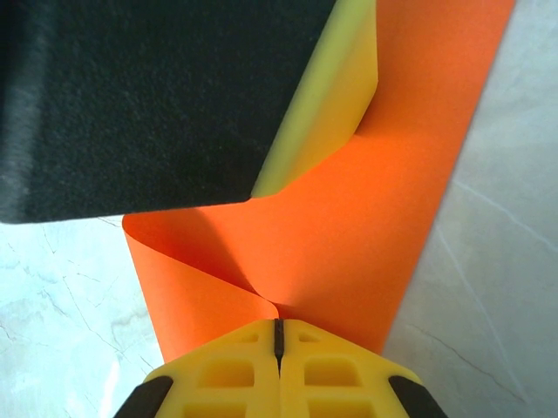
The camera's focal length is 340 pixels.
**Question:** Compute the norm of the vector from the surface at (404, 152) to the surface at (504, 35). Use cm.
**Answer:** 2.9 cm

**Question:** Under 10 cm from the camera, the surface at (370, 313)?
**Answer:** Yep

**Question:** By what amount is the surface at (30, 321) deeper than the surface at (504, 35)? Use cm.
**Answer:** 11.5 cm

